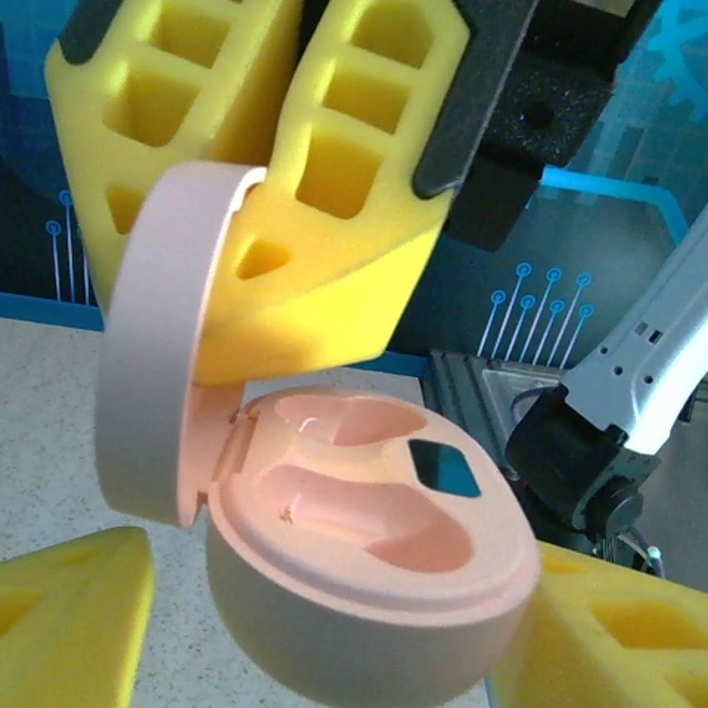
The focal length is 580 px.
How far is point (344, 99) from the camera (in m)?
0.08
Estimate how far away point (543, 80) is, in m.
0.11
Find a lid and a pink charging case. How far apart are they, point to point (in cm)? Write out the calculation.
Lid: at (152, 409), depth ≈ 4.5 cm
Pink charging case: at (372, 589), depth ≈ 5.1 cm
Offset in the image plane ≈ 2.4 cm
Depth offset = 5.1 − 4.5 = 0.6 cm
Total distance = √(offset in the image plane² + depth offset²) = √(2.4² + 0.6²) = 2.5 cm
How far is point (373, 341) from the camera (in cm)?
8.4
